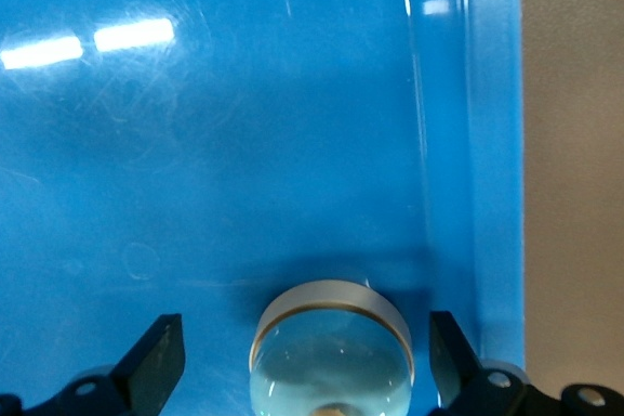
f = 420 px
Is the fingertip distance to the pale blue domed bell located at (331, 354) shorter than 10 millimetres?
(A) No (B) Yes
A
